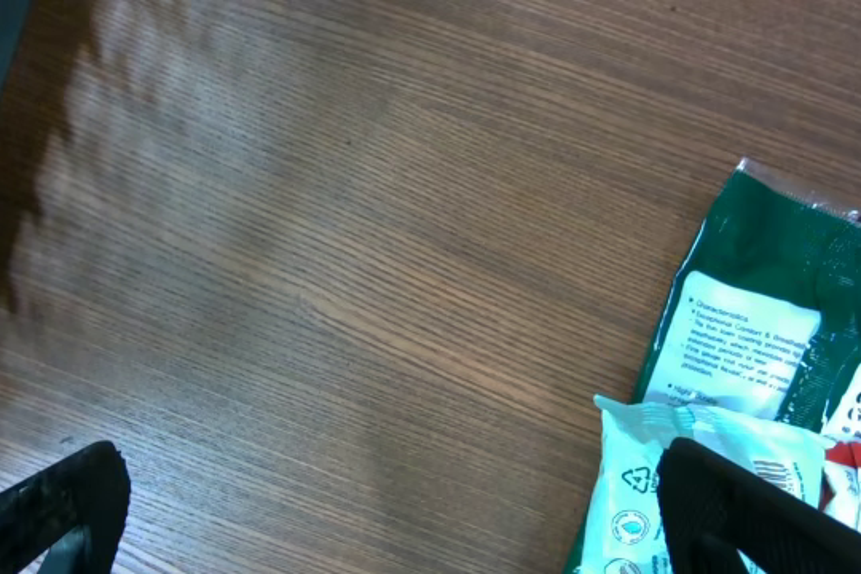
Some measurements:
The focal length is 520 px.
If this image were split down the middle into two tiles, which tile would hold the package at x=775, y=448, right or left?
right
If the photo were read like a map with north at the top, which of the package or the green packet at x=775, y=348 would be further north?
the green packet
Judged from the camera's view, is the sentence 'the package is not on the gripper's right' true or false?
false
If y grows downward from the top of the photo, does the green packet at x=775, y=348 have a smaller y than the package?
yes
